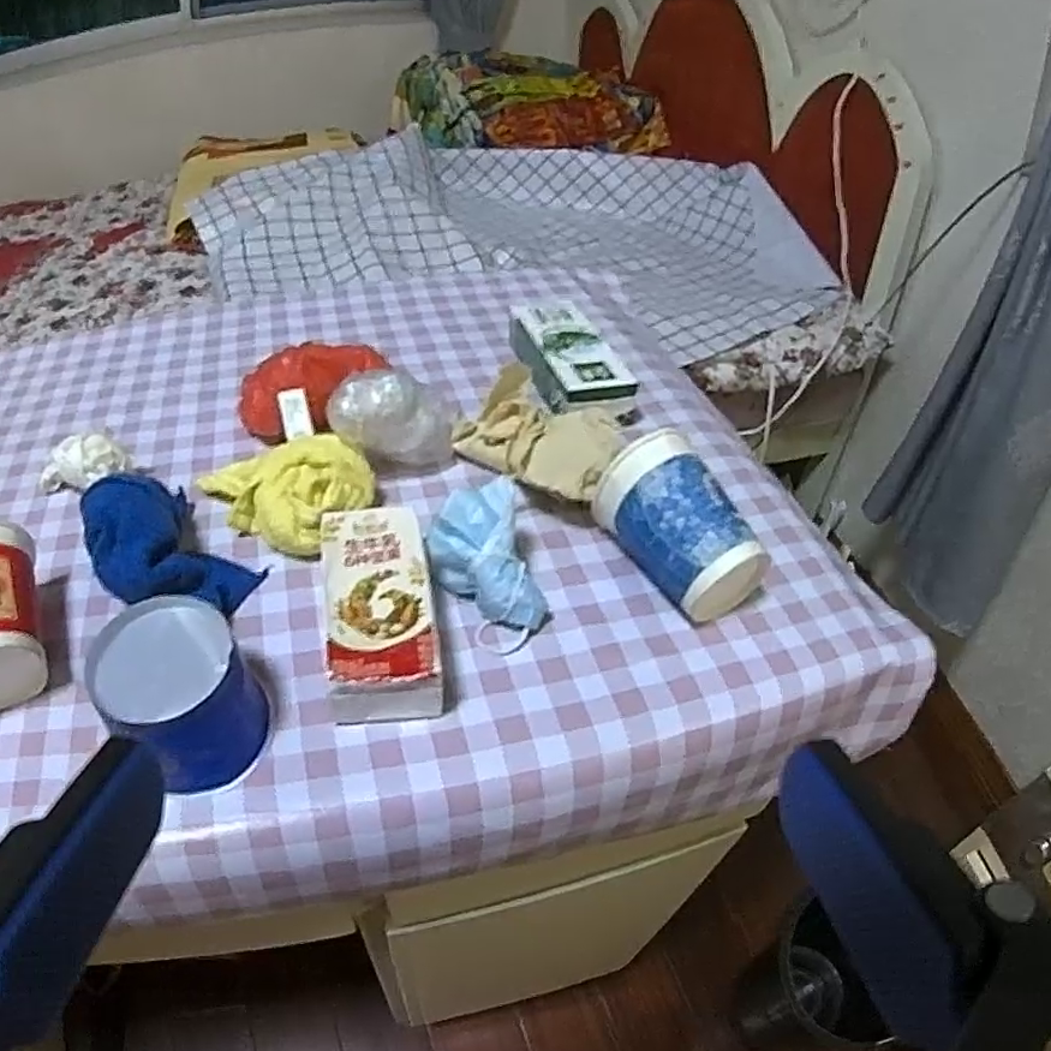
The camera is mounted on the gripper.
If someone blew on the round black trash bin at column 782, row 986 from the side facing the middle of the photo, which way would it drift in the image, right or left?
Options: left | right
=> right
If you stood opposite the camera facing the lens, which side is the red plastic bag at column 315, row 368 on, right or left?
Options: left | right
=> right
